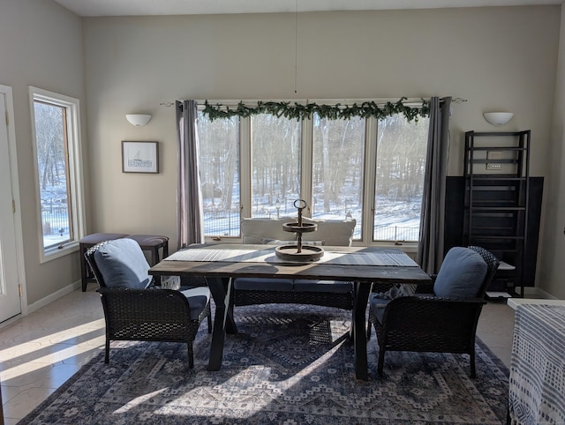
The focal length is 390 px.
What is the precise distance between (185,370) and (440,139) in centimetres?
346

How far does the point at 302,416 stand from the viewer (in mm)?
2262

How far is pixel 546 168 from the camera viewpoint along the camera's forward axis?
4.36 meters

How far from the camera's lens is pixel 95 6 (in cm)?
430

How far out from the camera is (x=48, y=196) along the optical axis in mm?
4215

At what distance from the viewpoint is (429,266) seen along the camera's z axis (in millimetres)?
4352

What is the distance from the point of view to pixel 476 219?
4.44 meters

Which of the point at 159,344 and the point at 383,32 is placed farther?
the point at 383,32

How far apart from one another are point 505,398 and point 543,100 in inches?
134

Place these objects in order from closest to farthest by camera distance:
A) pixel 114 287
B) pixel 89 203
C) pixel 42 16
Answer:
pixel 114 287 → pixel 42 16 → pixel 89 203

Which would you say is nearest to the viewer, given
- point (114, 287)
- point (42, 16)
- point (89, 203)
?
point (114, 287)

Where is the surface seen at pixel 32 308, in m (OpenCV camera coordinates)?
(-2.52, 0.96, 3.88)

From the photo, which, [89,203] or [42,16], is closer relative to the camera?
[42,16]

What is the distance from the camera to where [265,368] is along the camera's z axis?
278cm

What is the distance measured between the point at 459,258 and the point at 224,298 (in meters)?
1.74

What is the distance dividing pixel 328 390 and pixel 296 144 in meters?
2.91

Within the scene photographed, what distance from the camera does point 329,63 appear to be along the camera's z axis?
14.7ft

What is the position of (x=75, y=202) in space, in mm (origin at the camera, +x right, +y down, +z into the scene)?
(-2494, -122, 4652)

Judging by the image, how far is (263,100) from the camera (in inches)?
179

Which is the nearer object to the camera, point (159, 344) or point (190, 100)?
point (159, 344)

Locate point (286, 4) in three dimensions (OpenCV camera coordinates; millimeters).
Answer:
(44, -2277, 4230)

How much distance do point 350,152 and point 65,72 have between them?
3376 millimetres

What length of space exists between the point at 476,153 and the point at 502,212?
747 millimetres
